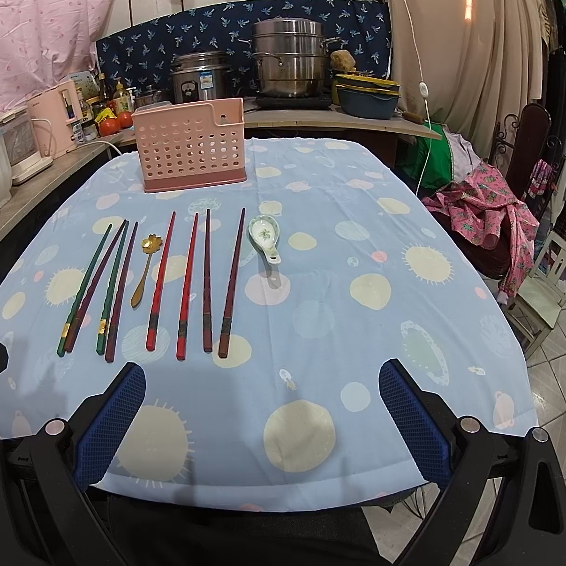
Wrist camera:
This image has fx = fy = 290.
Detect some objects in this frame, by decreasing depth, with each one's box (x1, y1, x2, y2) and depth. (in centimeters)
red tomato: [117, 112, 133, 129]; 94.3 cm
red tomato: [98, 118, 121, 136]; 87.2 cm
pink floral garment: [423, 163, 539, 297]; 84.6 cm
stainless steel steamer pot: [252, 18, 340, 97]; 77.9 cm
pink plastic basket: [133, 98, 247, 193]; 43.8 cm
white ceramic spoon: [249, 215, 281, 265]; 36.5 cm
gold spoon: [130, 234, 162, 309]; 34.5 cm
red chopstick: [64, 219, 126, 353]; 26.7 cm
red chopstick: [105, 221, 138, 362]; 26.1 cm
red chopstick: [218, 208, 245, 358]; 25.7 cm
red chopstick: [145, 211, 176, 351]; 24.8 cm

